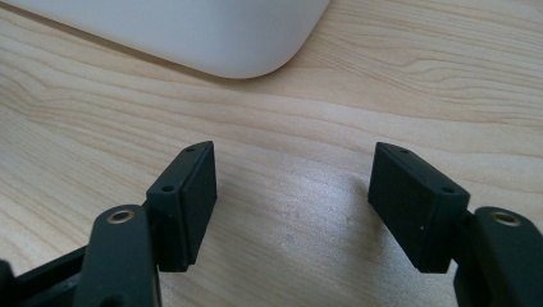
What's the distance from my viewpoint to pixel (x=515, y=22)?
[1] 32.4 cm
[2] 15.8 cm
2
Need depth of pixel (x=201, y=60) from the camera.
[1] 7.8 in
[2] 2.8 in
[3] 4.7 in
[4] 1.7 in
3
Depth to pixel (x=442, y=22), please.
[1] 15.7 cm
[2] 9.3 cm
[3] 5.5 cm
1
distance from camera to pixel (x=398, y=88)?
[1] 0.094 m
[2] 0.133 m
2
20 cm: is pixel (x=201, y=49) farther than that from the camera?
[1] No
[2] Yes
1
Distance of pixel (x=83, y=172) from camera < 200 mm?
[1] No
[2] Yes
2
